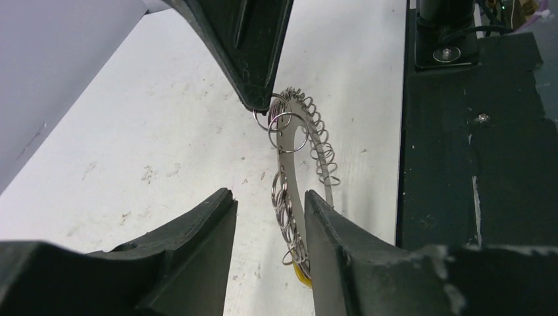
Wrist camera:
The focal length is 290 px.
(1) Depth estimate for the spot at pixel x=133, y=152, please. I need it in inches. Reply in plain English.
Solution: It's about 18.7 inches away.
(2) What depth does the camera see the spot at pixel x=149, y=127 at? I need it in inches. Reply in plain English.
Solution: Around 19.6 inches.
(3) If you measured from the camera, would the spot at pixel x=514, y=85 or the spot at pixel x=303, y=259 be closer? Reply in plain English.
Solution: The spot at pixel x=303, y=259 is closest.
